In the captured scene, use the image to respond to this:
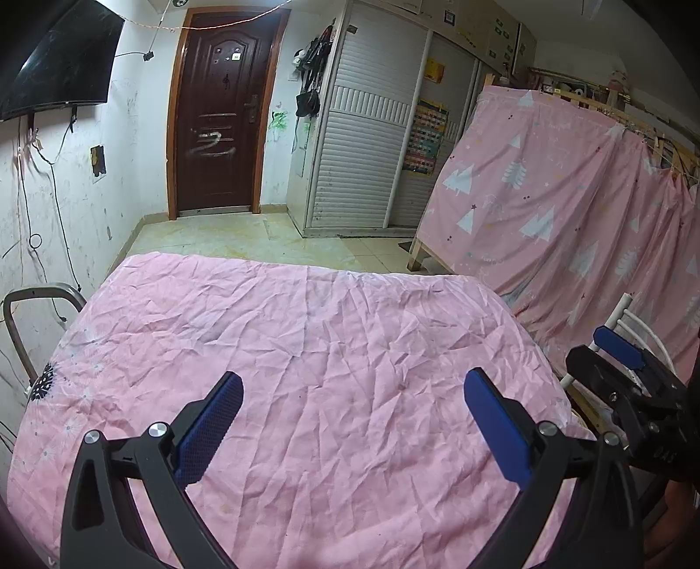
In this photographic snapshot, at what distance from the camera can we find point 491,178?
4.372ft

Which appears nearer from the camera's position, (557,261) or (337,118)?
(557,261)

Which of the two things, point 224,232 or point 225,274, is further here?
point 224,232

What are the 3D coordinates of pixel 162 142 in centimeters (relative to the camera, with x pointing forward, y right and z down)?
(158.8, -162.5, -134.3)

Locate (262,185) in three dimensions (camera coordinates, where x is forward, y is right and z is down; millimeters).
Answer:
(2300, -845, -1068)

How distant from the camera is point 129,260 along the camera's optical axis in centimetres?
28.7

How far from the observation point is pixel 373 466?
0.540 feet

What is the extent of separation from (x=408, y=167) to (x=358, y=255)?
3.053 ft

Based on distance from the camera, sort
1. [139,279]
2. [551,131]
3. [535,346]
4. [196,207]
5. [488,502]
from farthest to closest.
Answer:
[196,207]
[551,131]
[535,346]
[139,279]
[488,502]

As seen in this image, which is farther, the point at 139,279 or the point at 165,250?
the point at 165,250

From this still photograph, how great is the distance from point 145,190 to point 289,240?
4.933 feet

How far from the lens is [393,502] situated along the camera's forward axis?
0.143m

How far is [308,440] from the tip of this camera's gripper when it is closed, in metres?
0.086

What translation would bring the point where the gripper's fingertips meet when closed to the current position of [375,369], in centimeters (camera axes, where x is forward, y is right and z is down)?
(11.1, 2.3, 3.0)

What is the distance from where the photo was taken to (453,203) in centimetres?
157.1

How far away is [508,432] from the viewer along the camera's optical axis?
70 millimetres

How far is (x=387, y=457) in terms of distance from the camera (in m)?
0.172

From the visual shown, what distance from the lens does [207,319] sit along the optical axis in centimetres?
24.4

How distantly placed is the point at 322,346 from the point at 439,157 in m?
2.502

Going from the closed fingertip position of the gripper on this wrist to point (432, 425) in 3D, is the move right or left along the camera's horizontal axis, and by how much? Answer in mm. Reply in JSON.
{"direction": "right", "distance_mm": 68}

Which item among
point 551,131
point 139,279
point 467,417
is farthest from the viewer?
point 551,131

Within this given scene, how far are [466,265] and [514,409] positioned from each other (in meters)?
1.603

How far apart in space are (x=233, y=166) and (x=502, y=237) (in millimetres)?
2235

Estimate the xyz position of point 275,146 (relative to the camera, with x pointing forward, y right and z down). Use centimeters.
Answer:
(209.2, -68.7, -137.1)

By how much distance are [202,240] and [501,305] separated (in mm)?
2074

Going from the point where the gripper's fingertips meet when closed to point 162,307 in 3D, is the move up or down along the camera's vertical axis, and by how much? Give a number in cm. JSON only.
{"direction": "up", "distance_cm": 2.5}

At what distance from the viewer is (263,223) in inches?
87.99
